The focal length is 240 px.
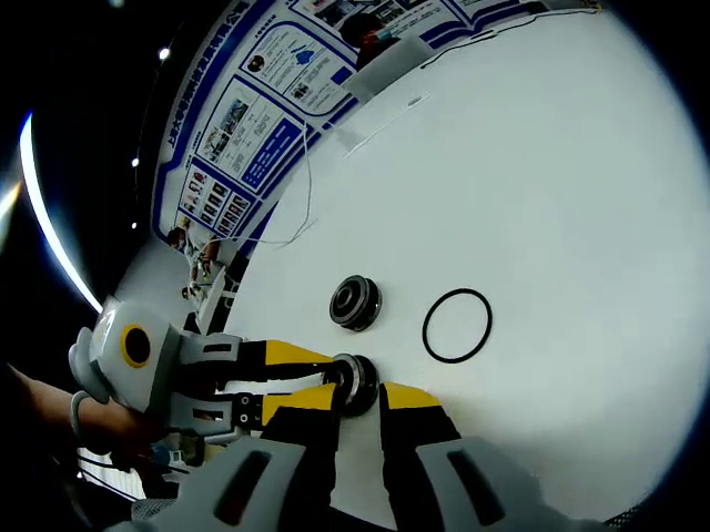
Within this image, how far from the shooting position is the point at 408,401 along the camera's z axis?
9.3cm

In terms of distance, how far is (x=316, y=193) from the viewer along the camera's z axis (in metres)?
0.52

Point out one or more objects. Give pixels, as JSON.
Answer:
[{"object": "loose black rubber ring", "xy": [457, 326]}]

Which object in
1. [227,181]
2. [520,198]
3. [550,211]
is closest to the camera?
[550,211]

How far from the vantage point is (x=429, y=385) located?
117 millimetres

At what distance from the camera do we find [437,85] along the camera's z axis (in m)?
0.36

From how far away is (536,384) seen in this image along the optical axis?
75 millimetres

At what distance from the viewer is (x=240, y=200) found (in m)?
2.67

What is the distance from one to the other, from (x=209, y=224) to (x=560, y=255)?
3.86 meters

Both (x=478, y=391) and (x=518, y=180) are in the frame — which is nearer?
(x=478, y=391)

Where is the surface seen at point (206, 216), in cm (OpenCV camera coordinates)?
(-226.3, -85.2, 288.9)

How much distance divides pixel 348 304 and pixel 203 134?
2913mm

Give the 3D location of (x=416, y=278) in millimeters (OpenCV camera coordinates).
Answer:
(41, 4, 167)

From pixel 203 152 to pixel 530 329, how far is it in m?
3.13

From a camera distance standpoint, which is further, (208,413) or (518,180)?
(518,180)

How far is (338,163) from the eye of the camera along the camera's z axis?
0.53 metres

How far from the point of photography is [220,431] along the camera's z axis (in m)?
0.10

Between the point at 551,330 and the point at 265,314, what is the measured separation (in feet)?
1.25
